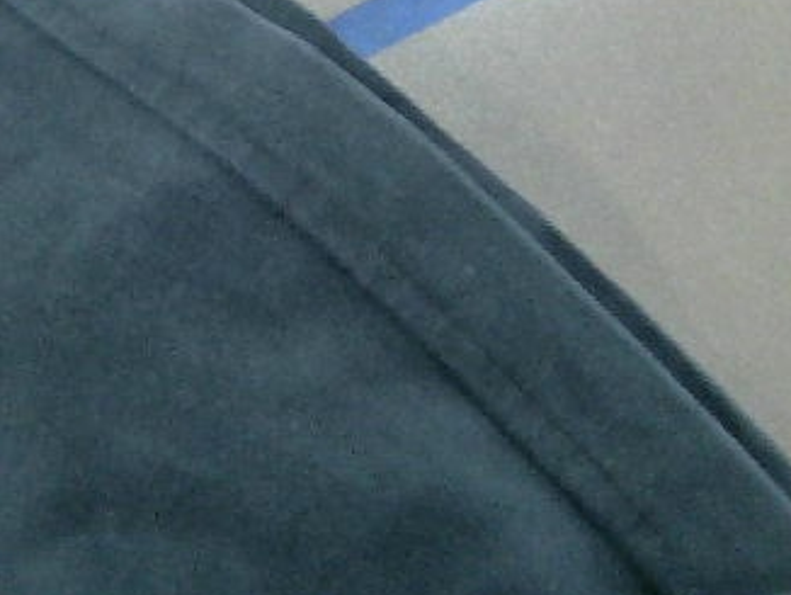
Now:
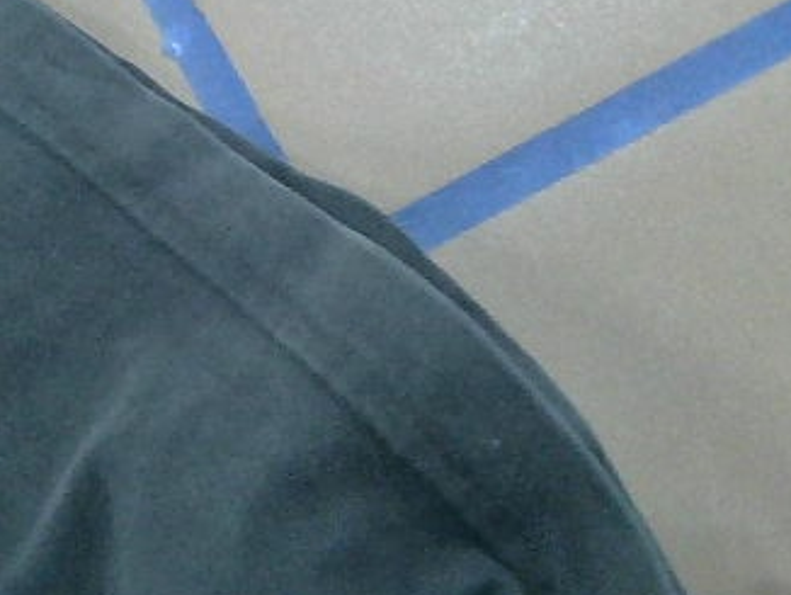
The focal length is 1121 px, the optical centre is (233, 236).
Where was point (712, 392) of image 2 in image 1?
[649, 211]
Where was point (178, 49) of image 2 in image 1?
out of view
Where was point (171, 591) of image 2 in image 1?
[45, 418]
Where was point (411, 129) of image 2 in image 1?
out of view
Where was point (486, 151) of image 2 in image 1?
out of view
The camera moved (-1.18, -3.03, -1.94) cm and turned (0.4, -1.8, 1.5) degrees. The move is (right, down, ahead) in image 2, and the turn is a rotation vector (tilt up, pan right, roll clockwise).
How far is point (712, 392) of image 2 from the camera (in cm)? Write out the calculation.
Match in image 1: (649, 211)
Lens distortion: small
With the camera's turn undone = (649, 211) rotated by (-0.4, 1.8, -1.5) degrees = (689, 207)
Disparity in y = 207 - 392 = -185 px
Pixels from centre = 207 - 236 = -29 px
Depth = (focal length * move down - pixels from centre * move ahead) / disparity = (1121 * (-3.03) - (-29) * (-1.94)) / (-185) = (-3396.63 - 56.26) / (-185) = -3452.89 / (-185) = 18.7 cm
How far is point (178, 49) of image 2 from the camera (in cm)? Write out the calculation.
Match in image 1: out of view, so can't triangulate
Depth ≈ 23.4 cm
